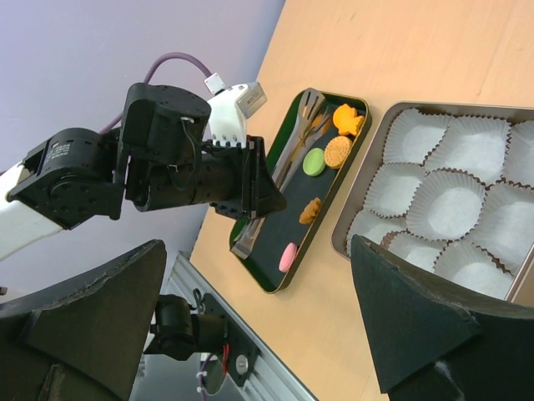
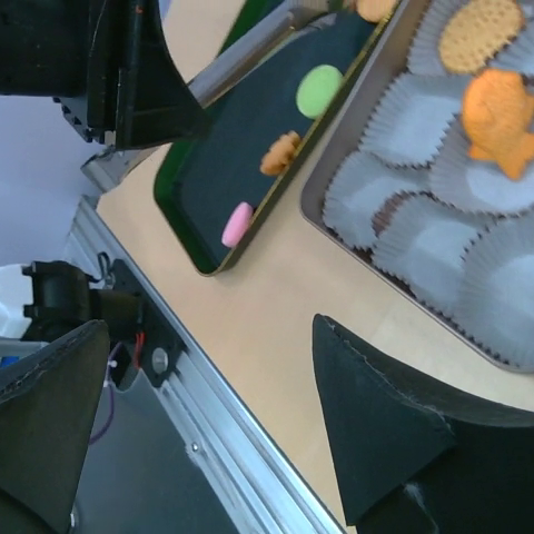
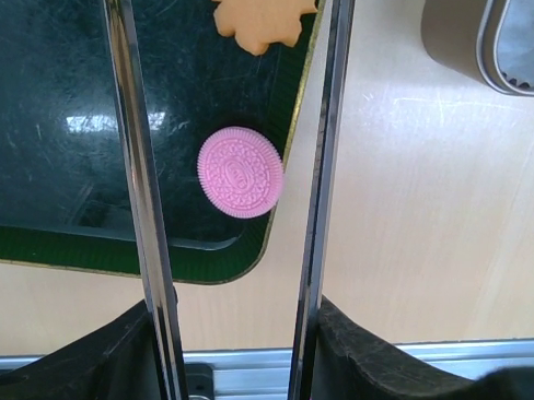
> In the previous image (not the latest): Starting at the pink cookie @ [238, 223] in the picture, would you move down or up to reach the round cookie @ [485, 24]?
up
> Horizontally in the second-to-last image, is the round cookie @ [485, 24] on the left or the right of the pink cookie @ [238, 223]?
right
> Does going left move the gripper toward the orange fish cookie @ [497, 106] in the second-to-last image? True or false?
false
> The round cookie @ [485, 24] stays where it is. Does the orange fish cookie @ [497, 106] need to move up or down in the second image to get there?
up
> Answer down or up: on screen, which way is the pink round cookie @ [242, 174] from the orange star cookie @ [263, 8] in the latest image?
down
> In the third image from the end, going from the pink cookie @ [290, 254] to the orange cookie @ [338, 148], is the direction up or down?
up
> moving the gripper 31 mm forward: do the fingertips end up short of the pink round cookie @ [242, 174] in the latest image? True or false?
true
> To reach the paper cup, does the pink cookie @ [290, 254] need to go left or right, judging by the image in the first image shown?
right
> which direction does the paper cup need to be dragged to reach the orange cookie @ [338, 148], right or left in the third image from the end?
left
